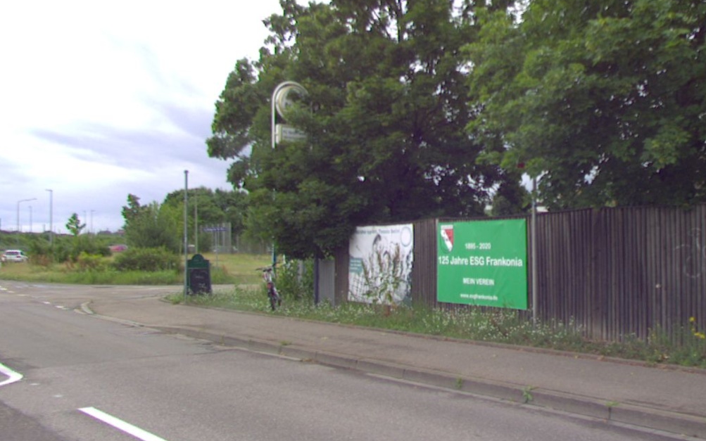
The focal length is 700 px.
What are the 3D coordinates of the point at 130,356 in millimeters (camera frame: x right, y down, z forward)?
(-3308, 2024, 11247)

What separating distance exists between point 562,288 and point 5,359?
828cm

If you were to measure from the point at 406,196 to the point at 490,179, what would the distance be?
2189 mm

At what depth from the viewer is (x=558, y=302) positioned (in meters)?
10.7

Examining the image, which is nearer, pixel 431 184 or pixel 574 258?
pixel 574 258

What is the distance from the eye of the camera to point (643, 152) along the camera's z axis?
881cm

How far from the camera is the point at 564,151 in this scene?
893cm

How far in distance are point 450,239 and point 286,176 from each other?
600cm

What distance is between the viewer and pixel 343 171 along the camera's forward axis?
15588mm

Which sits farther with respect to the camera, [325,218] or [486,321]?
[325,218]

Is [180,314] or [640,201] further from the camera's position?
[180,314]

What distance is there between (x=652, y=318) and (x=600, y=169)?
2.15m

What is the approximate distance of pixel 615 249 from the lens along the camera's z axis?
9780 millimetres

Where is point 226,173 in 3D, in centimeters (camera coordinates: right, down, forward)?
(-465, -171, 2759)

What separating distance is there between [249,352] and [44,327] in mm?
7095

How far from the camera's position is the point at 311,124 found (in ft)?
51.5

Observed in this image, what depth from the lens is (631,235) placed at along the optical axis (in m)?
9.55

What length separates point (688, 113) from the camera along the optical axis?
8.27 m

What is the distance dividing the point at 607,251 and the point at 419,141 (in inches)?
338

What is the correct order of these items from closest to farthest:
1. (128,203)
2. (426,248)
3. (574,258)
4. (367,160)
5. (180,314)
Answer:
(574,258) < (426,248) < (367,160) < (180,314) < (128,203)

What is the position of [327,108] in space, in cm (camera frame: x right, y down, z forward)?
(-63, -292, 1933)

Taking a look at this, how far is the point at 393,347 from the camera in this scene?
1054 cm

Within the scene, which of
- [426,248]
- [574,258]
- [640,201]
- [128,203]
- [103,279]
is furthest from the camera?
[128,203]
